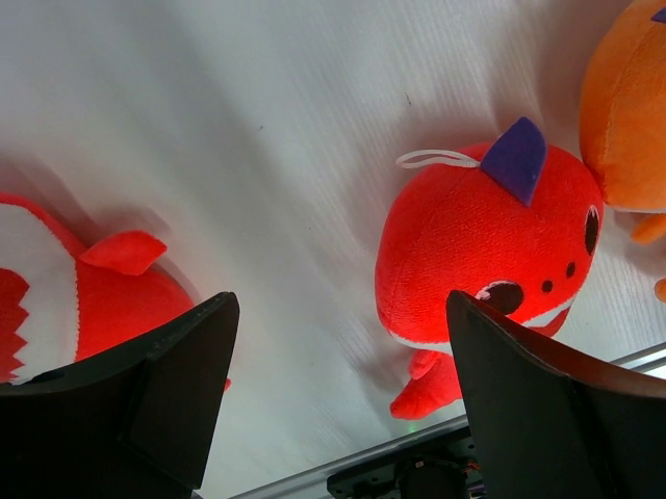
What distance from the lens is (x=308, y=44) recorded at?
0.214 meters

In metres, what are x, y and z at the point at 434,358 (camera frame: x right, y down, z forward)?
(0.060, 0.067, 0.252)

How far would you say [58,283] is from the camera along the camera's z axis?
0.712 ft

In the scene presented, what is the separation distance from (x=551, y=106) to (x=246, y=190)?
0.615 ft

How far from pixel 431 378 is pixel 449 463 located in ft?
0.457

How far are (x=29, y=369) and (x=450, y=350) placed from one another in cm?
22.3

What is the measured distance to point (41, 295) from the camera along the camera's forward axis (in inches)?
8.23

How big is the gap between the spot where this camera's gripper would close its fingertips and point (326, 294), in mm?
148

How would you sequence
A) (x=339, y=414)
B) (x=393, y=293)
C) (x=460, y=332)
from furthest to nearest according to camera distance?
(x=339, y=414) > (x=393, y=293) > (x=460, y=332)

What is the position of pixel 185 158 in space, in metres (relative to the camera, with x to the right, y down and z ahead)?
(-0.092, -0.055, 0.243)

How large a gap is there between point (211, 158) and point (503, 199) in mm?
166

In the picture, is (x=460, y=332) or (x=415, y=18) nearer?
(x=460, y=332)

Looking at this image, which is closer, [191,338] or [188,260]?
[191,338]

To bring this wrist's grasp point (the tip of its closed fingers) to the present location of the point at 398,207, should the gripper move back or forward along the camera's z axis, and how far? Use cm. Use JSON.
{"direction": "forward", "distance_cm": 6.2}

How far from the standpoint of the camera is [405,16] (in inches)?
8.19

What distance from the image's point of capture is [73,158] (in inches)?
9.52

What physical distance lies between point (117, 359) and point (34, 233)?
6.93 inches

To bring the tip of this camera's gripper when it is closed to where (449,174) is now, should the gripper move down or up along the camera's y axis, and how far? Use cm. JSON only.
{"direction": "up", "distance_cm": 5.5}

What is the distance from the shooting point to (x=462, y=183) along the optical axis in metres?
0.183

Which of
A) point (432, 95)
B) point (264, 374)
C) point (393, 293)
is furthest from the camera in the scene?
point (264, 374)

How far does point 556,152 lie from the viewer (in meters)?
0.193

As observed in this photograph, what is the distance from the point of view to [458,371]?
135 mm

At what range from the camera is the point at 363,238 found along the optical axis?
0.273 meters

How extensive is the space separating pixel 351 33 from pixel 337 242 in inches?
4.94

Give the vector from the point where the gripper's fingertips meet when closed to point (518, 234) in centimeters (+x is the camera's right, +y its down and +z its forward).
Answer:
(7.6, -2.6, 2.4)

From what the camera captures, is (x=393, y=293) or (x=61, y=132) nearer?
(x=393, y=293)

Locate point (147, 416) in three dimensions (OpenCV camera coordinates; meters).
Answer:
(-0.039, 0.034, 0.082)
